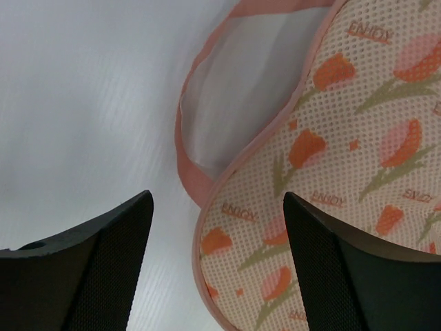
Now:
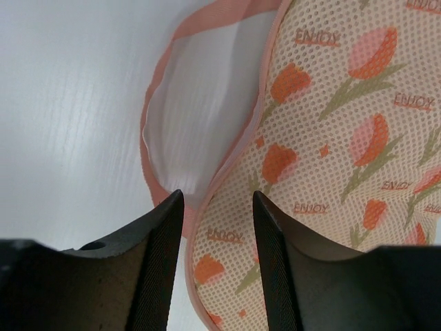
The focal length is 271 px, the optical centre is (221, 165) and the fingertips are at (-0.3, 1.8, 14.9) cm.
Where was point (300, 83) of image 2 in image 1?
[344, 74]
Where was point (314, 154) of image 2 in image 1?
[343, 146]
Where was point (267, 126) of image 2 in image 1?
[302, 111]
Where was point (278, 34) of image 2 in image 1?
[332, 23]
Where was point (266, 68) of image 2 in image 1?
[313, 54]
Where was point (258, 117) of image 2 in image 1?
[296, 101]
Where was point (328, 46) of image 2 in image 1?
[379, 42]
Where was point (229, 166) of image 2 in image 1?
[257, 144]
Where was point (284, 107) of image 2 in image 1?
[323, 95]
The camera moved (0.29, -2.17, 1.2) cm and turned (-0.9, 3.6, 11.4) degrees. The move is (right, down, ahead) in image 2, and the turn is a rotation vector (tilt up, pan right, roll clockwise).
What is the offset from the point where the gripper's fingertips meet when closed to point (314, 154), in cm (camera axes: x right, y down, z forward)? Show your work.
Match in image 1: (343, 146)
Lens distortion: small
Without the rotation = (343, 146) rotated by (0.9, -3.6, -11.4) degrees = (317, 121)
Shift in y = 121 - 154 = -33 px
Pixels from centre = 121 - 165 = -44 px
Depth = (focal length * move down - pixels from centre * move ahead) / shift = (271 * (-2.17) - (-44) * 1.2) / (-33) = (-588.07 - (-52.8)) / (-33) = -535.27 / (-33) = 16.2 cm
Right of the camera = (x - centre x) * depth / focal length = (314 - 221) * 16.2 / 271 = 5.6 cm
Down from the camera = (y - centre y) * depth / focal length = (154 - 165) * 16.2 / 271 = -0.7 cm
From the fingertips = (right, down, depth) - fingertips = (5.6, -0.7, 16.2) - (-0.3, 1.8, 14.9) = (5.9, -2.5, 1.3) cm
Would the fingertips close on that exact spot? no
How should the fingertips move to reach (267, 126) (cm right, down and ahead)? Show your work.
Match in image 1: (302, 111)
Lens distortion: small
Without the rotation = (302, 111) rotated by (0.9, -3.6, -11.4) degrees = (272, 94)
Shift in y = 94 - 126 = -32 px
Pixels from centre = 94 - 165 = -71 px
Depth = (focal length * move down - pixels from centre * move ahead) / shift = (271 * (-2.17) - (-71) * 1.2) / (-32) = (-588.07 - (-85.2)) / (-32) = -502.87 / (-32) = 15.7 cm
Right of the camera = (x - centre x) * depth / focal length = (267 - 221) * 15.7 / 271 = 2.7 cm
Down from the camera = (y - centre y) * depth / focal length = (126 - 165) * 15.7 / 271 = -2.3 cm
From the fingertips = (right, down, depth) - fingertips = (2.7, -2.3, 15.7) - (-0.3, 1.8, 14.9) = (3.0, -4.1, 0.8) cm
Would the fingertips close on that exact spot? no
